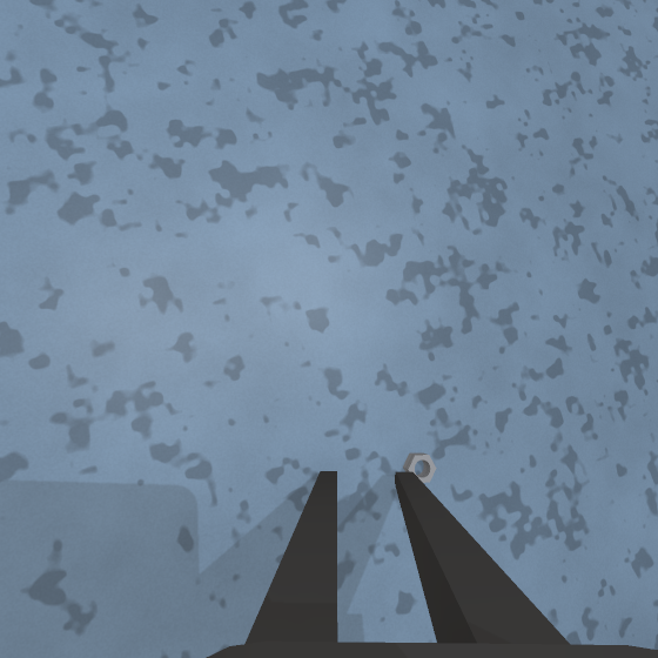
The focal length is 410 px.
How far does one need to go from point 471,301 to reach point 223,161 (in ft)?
0.366

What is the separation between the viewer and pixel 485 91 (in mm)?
185

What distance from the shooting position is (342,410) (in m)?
0.147

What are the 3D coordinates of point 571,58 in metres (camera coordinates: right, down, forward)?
(0.121, -0.135, 0.201)

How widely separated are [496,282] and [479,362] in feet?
0.116

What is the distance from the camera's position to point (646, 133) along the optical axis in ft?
0.678

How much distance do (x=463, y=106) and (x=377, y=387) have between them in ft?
0.431

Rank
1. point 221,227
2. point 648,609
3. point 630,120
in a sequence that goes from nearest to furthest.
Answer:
1. point 221,227
2. point 648,609
3. point 630,120

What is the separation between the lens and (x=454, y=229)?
0.170 metres

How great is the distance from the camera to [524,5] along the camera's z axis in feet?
0.652

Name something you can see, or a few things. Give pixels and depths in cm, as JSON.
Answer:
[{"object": "nut", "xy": [427, 469], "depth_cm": 14.9}]

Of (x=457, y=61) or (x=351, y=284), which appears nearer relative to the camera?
(x=351, y=284)

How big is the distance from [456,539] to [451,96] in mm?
177

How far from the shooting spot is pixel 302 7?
168mm

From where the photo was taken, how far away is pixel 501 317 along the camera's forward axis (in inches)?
6.67

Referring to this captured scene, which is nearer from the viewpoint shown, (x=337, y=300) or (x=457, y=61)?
(x=337, y=300)

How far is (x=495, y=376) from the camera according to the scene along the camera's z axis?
165 mm

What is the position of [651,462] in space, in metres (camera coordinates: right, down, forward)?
(0.141, 0.058, 0.178)
